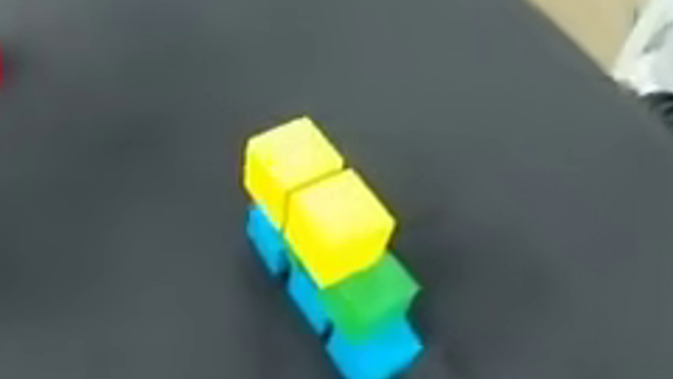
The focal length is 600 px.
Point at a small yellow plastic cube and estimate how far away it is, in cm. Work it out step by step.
Position in the image: (340, 228)
Endpoints: (295, 255), (379, 199)
Apparent size = √((379 − 295)² + (255 − 199)²) = 101 px
Physical size ≈ 4.0 cm
Distance = focal length × physical size / apparent size = 600 × 4.0 / 101 = 23.8 cm
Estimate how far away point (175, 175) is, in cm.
33.5
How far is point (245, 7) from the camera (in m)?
0.42
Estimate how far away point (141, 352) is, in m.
0.28
